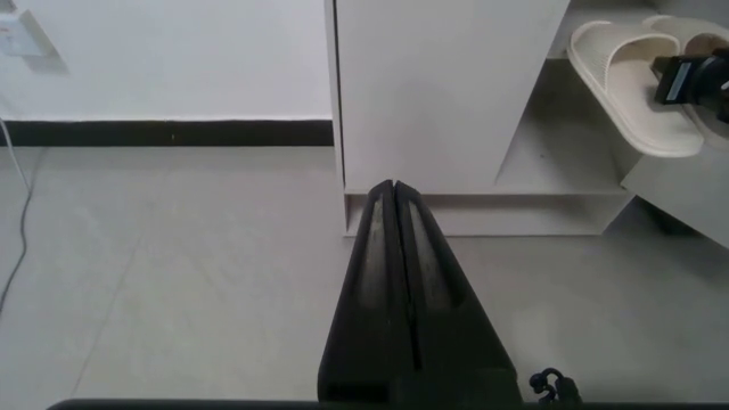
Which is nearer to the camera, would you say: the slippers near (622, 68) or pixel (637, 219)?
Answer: Between the slippers near (622, 68) and pixel (637, 219), the one more in the foreground is the slippers near (622, 68).
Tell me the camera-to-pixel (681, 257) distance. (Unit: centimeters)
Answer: Pixel (681, 257) sits 77.1 centimetres from the camera.
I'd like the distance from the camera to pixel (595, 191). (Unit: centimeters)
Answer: In this image, the depth of pixel (595, 191) is roughly 67.5 centimetres.
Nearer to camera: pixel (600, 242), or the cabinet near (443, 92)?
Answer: Of pixel (600, 242) and the cabinet near (443, 92), nearest the camera position is the cabinet near (443, 92).
